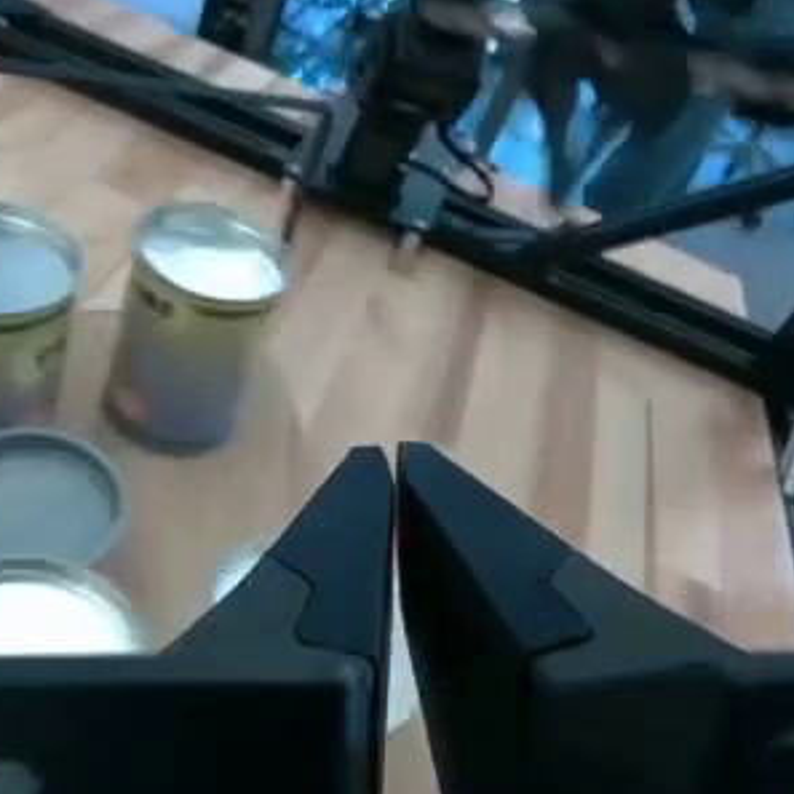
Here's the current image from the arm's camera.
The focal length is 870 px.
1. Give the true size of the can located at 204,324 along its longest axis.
Approx. 112 mm
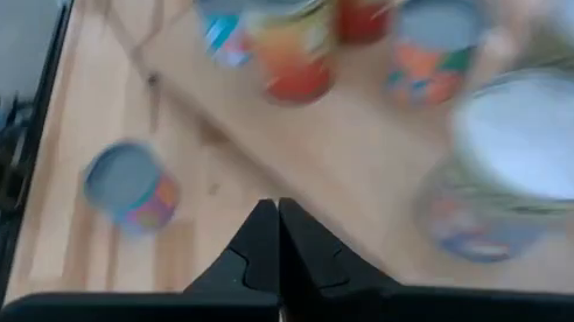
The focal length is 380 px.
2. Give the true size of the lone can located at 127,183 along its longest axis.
Approx. 83 mm
